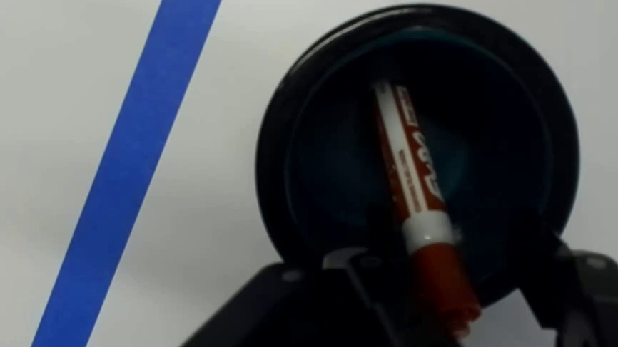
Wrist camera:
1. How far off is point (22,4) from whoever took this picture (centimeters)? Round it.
~24 centimeters
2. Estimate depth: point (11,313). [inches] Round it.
~10 inches
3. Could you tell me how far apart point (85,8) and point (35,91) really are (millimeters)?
~43 millimeters
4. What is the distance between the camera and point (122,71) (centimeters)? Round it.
~24 centimeters
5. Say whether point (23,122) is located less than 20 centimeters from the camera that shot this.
no
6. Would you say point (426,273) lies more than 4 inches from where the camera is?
yes
